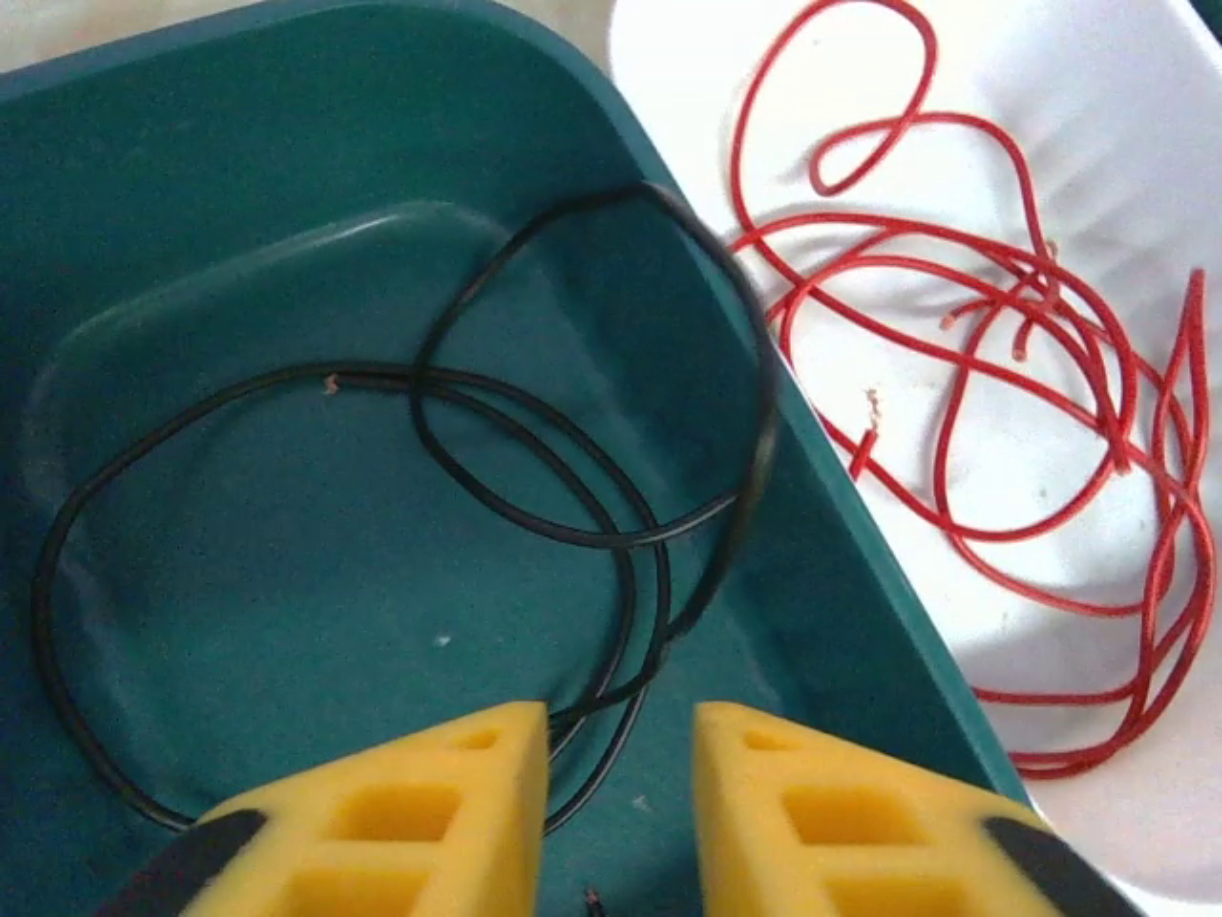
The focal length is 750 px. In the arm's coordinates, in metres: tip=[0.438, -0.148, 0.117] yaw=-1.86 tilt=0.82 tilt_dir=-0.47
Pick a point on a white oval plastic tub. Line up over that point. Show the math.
White oval plastic tub: pixel (1104, 86)
Going straight down, the gripper lands at: (547, 686)
Offset right in the image ≈ 0.155 m
Offset up in the image ≈ 0.170 m
Image right, in the arm's axes = (cos(yaw), sin(yaw)) = (cos(-1.86), sin(-1.86)) = (-0.285, -0.958)
Image up, in the arm's axes = (-sin(yaw), cos(yaw)) = (0.958, -0.285)
Move = offset right × image right + offset up × image up = 0.155 × (-0.285, -0.958) + 0.170 × (0.958, -0.285) = (0.119, -0.197) m
Goal = tip + move = (0.438, -0.148) + (0.119, -0.197) = (0.557, -0.345) m
Length of the move = √(0.119² + (-0.197)²) = 0.230 m
Lined up before the move (within 0.02 m)? 0.230 ≥ 0.02, so no
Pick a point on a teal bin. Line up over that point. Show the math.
Teal bin: pixel (243, 191)
Going straight down, the gripper lands at: (547, 686)
Offset right in the image ≈ -0.078 m
Offset up in the image ≈ 0.110 m
Image right, in the arm's axes = (cos(yaw), sin(yaw)) = (cos(-1.86), sin(-1.86)) = (-0.285, -0.958)
Image up, in the arm's axes = (-sin(yaw), cos(yaw)) = (0.958, -0.285)
Move = offset right × image right + offset up × image up = -0.078 × (-0.285, -0.958) + 0.110 × (0.958, -0.285) = (0.128, 0.043) m
Goal = tip + move = (0.438, -0.148) + (0.128, 0.043) = (0.566, -0.105) m
Length of the move = √(0.128² + 0.043²) = 0.135 m
Lined up before the move (within 0.02 m)? 0.135 ≥ 0.02, so no
